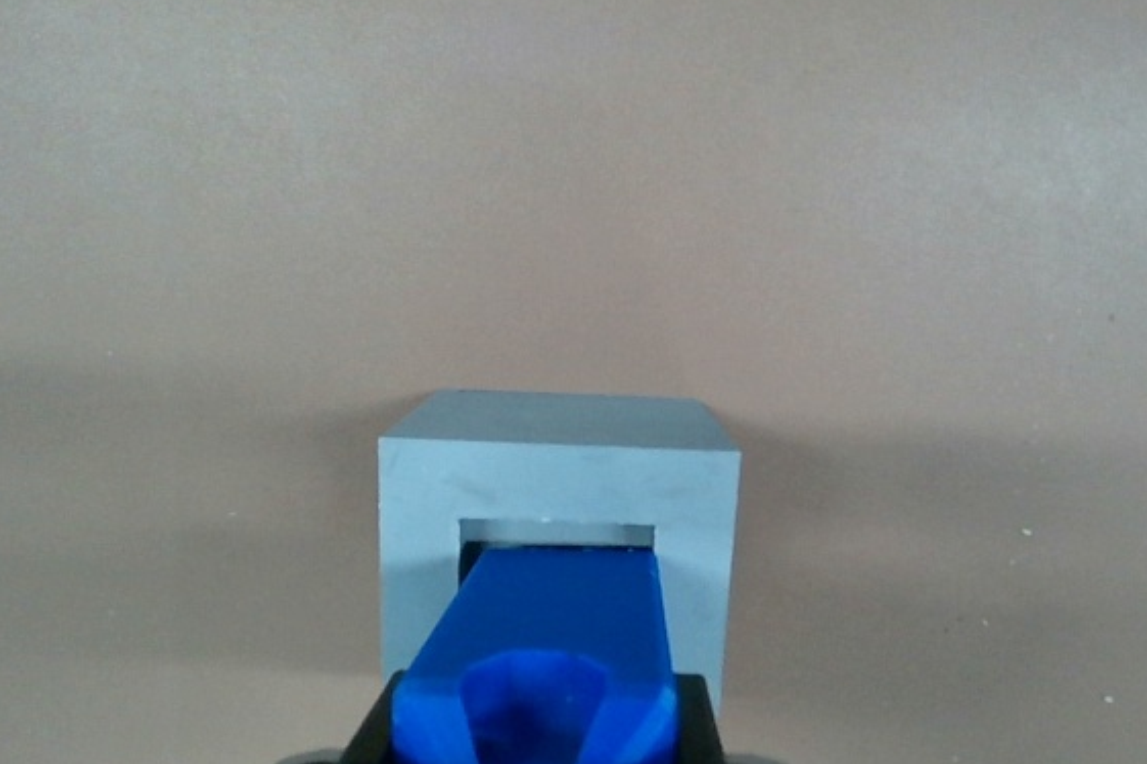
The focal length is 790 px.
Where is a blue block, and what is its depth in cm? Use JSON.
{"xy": [538, 695], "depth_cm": 14.0}
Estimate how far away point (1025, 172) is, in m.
0.26
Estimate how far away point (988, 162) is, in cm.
26.2
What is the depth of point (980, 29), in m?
0.25
